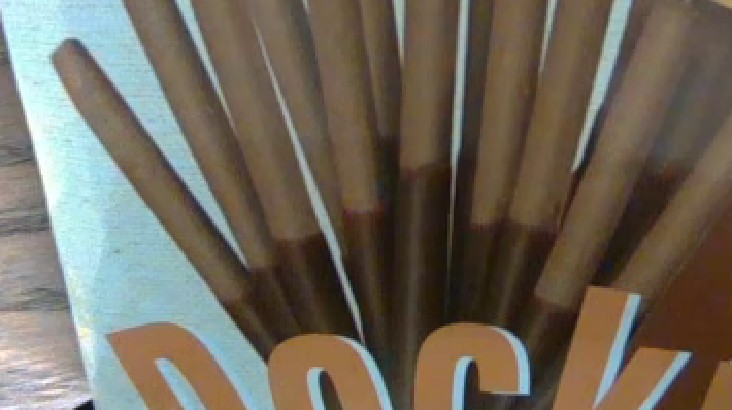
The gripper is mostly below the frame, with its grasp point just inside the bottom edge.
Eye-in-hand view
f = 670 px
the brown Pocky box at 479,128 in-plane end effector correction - right 3 millimetres and up 49 millimetres
